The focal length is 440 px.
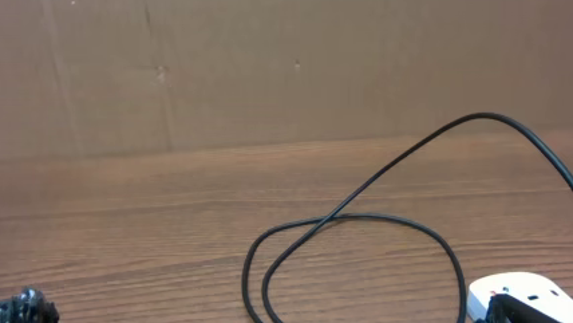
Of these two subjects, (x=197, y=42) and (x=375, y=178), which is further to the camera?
(x=197, y=42)

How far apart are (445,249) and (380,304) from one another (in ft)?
0.308

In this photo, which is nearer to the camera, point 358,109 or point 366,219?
point 366,219

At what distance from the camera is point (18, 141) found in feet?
2.123

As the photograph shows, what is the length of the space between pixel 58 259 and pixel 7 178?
0.255 m

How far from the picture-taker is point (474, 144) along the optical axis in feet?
1.929

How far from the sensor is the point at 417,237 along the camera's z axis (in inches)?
16.41

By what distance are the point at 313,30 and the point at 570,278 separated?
1.307 ft

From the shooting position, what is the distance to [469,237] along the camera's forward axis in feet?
1.354

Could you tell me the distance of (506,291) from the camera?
1.029 ft

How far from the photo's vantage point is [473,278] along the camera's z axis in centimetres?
36.4

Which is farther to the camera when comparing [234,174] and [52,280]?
[234,174]

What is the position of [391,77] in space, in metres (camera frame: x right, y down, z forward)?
(0.145, -0.117, 0.602)

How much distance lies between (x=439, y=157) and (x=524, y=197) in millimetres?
119

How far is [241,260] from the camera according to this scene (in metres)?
0.402

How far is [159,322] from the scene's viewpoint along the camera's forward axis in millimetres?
340

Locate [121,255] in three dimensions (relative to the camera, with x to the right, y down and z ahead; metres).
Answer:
(-0.163, 0.092, 0.423)
